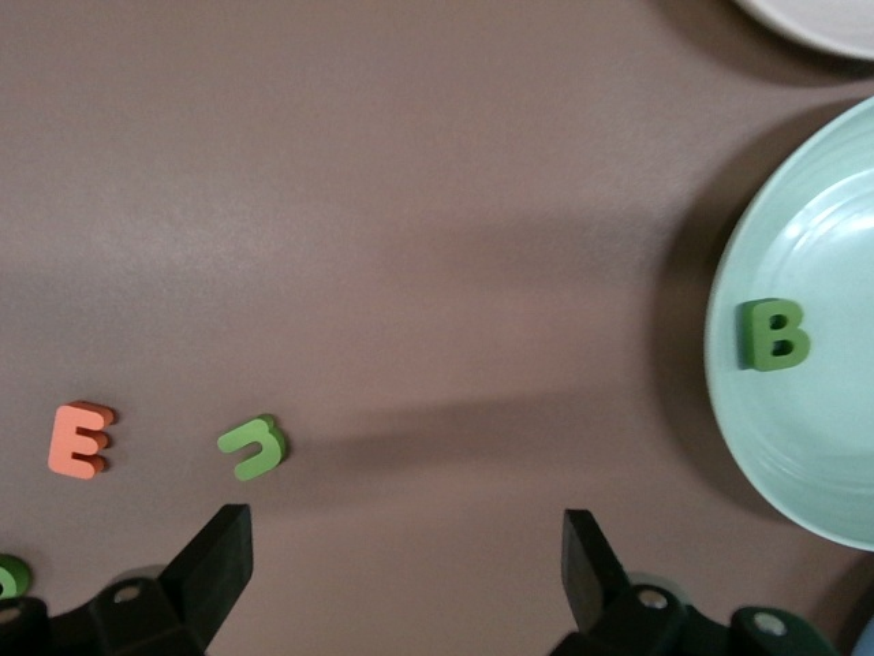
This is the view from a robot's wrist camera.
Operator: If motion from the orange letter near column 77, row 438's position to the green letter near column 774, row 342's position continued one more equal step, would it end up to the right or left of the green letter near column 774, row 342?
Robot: right
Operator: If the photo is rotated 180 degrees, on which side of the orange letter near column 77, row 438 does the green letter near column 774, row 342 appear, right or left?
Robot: left
